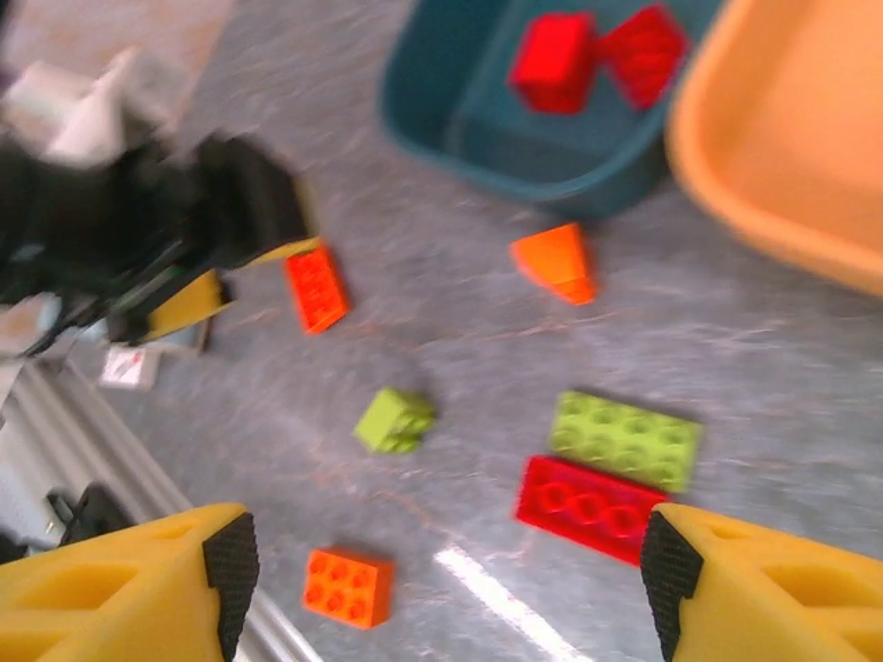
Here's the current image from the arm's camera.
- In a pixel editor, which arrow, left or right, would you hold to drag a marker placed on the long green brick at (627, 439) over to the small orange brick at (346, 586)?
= left
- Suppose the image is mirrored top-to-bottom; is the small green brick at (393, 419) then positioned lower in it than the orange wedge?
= no
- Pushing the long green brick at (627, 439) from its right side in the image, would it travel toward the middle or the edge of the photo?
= the middle
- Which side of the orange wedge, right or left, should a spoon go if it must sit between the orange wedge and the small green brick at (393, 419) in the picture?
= left
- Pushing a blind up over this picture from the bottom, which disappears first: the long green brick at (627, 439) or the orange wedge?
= the long green brick
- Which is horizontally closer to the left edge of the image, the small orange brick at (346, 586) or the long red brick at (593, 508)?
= the small orange brick
